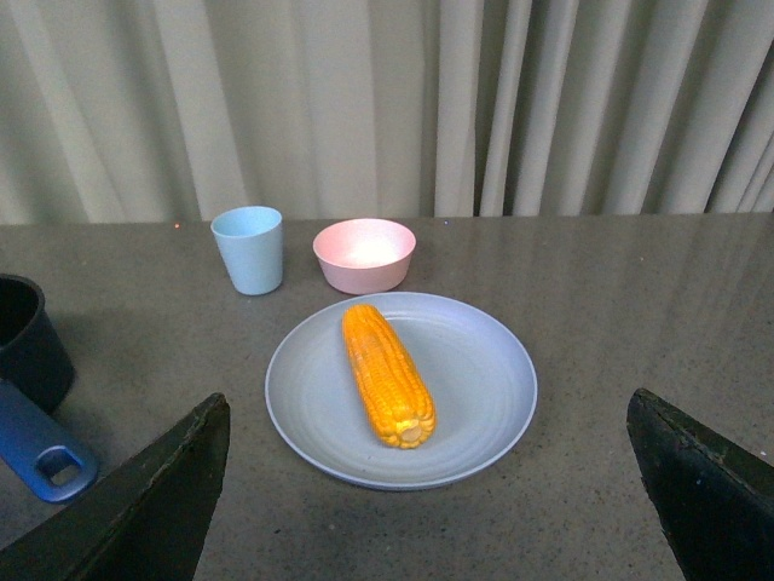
How far from the tips of my gripper is the corn @ column 396, row 398? [mm] Just the number. Answer: 256
